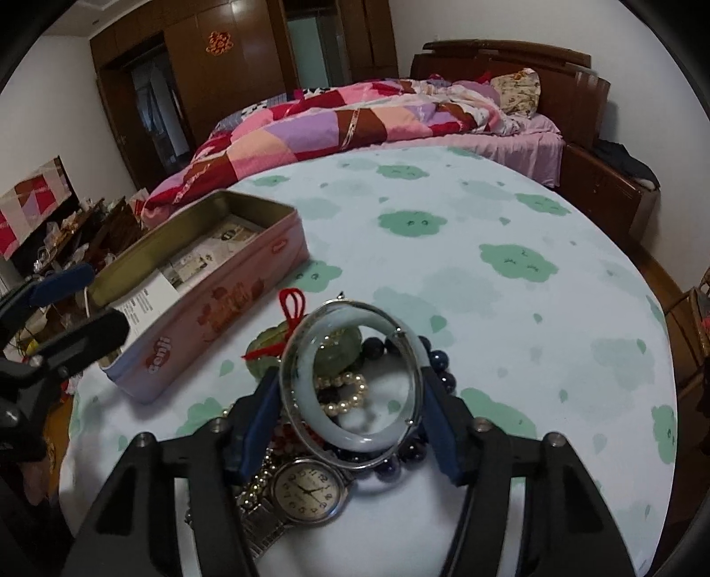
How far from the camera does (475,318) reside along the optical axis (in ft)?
0.544

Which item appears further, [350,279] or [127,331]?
[350,279]

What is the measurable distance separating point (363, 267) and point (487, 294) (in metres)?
0.098

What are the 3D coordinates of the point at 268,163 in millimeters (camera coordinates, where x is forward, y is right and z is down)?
(779, -253, -454)

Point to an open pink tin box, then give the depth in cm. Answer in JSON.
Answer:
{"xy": [248, 275], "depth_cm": 18.9}

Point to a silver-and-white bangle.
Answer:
[359, 384]

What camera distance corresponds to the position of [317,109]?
91.8 centimetres

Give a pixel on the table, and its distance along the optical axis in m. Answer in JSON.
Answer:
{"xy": [487, 213], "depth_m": 0.239}

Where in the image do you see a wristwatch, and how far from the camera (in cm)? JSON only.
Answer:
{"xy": [306, 488], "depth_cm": 10.3}

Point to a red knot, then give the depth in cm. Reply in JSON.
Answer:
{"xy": [271, 350], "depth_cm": 14.7}

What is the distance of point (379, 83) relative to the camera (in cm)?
105.6

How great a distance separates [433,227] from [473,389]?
0.509ft

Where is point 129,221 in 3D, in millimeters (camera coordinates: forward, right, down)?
(1656, -1811, -683)

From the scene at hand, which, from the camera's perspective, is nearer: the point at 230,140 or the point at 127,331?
the point at 127,331

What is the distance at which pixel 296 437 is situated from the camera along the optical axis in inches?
4.50

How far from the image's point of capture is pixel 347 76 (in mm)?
2335

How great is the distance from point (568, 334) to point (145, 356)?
0.282 m

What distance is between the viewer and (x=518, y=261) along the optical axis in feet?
0.628

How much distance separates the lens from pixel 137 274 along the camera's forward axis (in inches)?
9.20

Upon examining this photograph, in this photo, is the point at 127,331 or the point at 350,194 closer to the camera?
the point at 127,331

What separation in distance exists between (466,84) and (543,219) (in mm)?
1514

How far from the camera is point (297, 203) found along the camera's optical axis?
1.002 ft
